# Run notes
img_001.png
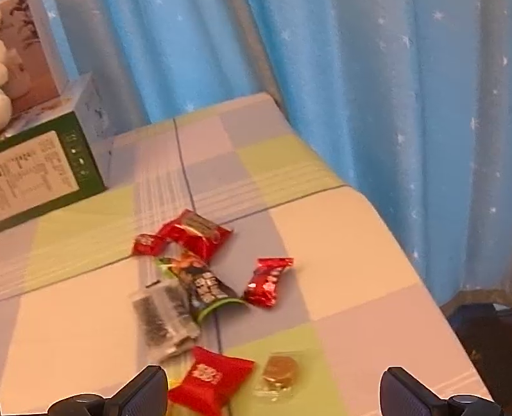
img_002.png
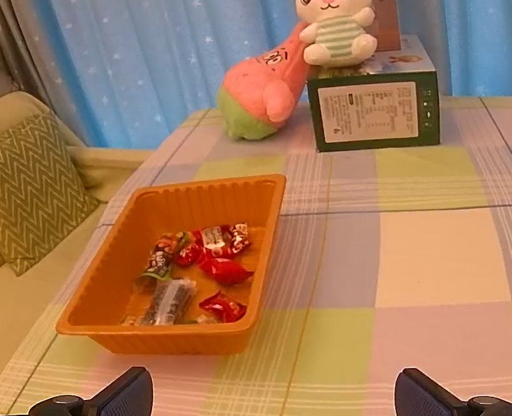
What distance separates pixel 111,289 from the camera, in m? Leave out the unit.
0.547
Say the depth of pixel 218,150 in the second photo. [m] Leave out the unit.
0.883
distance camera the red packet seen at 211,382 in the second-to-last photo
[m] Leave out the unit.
0.314
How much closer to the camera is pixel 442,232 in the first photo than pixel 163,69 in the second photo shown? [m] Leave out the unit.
0.300
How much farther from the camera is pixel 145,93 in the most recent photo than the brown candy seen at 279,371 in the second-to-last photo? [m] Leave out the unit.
1.165
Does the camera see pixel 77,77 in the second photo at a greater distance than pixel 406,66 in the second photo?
yes
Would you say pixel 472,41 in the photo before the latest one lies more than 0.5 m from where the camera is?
yes
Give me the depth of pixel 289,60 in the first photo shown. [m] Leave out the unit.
0.887
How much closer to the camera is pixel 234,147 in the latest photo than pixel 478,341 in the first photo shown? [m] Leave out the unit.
0.311
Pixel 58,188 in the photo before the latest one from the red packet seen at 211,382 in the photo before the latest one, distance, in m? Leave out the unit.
0.439
